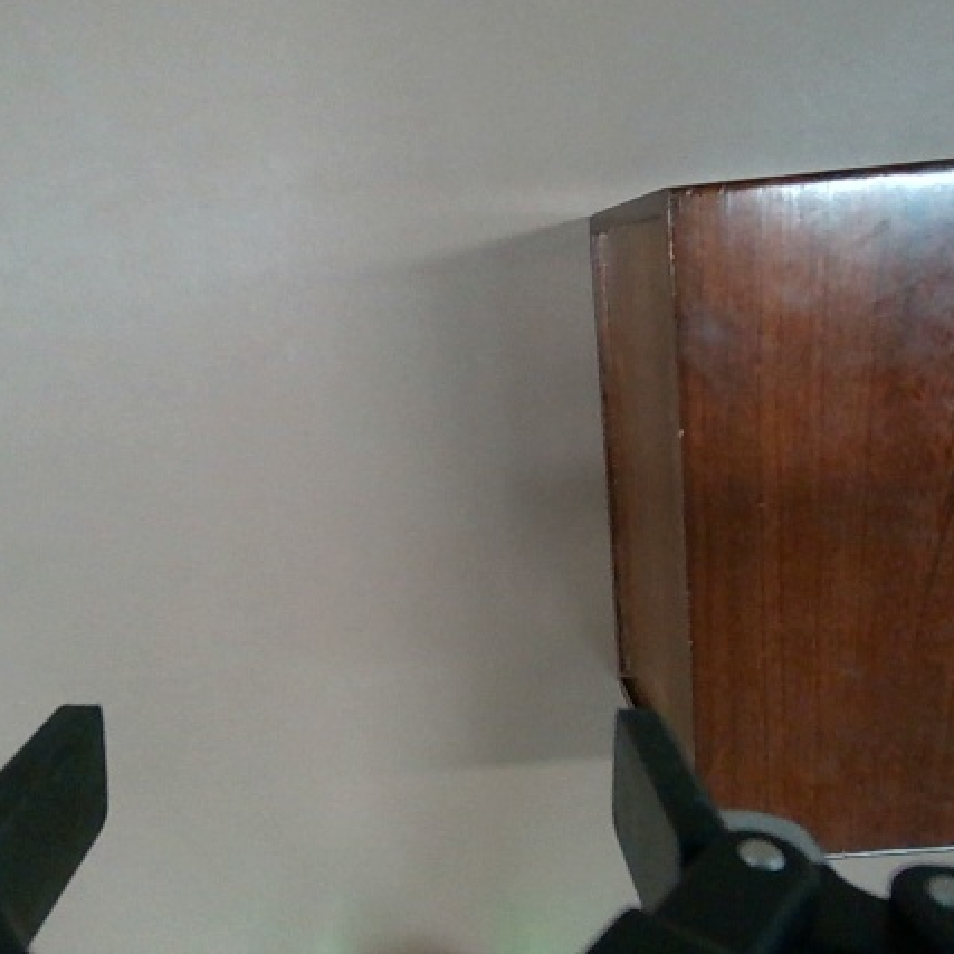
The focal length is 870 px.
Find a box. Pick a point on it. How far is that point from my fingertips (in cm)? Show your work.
Where the fingertips would meet: at (359, 754), depth ≈ 16.4 cm
Box: at (874, 497), depth ≈ 41.0 cm
Ahead = object depth − fingertip depth = 41.0 − 16.4 = 24.6 cm
Right of the fingertips ≈ 23.0 cm
Down from the fingertips ≈ -2.9 cm
Straight-line distance = √(ahead² + right² + down²) = √(24.6² + 23.0² + (-2.9)²) = 33.8 cm
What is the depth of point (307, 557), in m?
0.65
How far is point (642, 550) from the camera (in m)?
0.52
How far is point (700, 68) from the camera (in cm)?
57.9
